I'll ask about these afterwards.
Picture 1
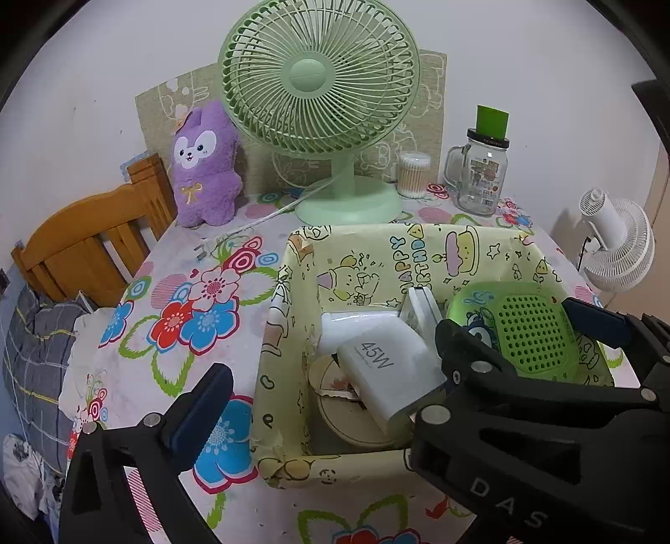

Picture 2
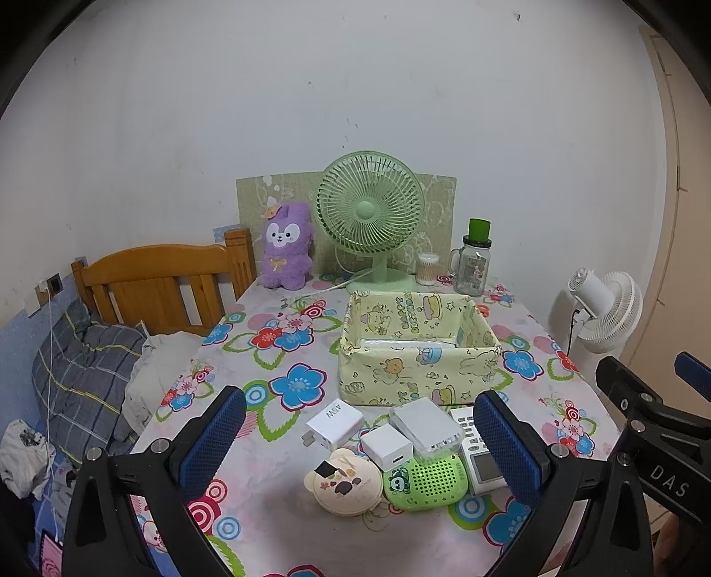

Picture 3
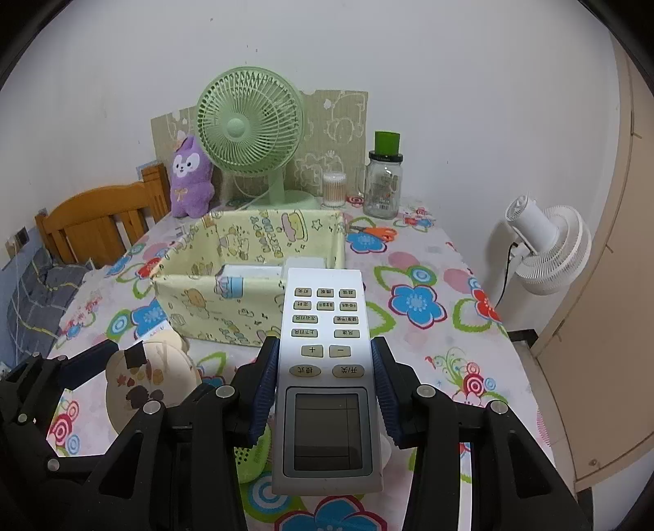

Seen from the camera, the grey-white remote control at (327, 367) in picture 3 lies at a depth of 10.8 cm.
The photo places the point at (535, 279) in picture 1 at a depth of 15.6 cm.
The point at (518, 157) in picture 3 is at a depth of 52.1 cm.
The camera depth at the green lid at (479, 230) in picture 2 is 57.4 cm.
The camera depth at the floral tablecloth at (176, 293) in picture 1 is 28.8 cm.
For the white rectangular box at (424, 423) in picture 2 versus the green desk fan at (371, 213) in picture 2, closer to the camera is the white rectangular box.
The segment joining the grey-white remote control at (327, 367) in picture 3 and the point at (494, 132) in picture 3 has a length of 75.7 cm.
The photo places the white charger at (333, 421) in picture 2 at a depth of 30.2 cm.
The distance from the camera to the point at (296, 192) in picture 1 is 45.5 cm.
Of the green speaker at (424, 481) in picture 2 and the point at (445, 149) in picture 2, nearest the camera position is the green speaker at (424, 481) in picture 2.
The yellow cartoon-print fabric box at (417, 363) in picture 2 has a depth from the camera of 30.6 cm.
